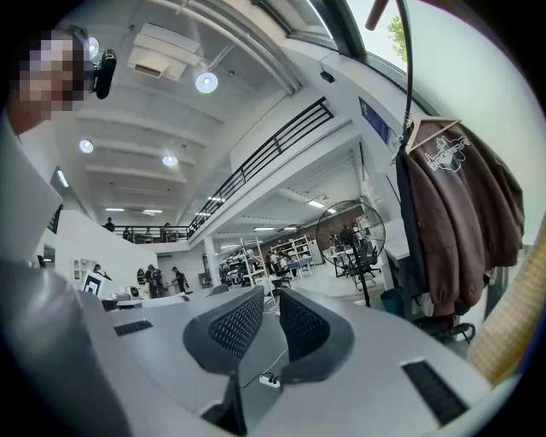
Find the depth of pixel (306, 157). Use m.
2.09 m
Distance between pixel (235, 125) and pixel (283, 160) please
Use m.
3.04 m
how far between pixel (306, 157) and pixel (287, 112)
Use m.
1.75 m
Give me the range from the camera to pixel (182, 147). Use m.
4.38 m
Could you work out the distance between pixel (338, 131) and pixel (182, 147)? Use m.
5.88 m
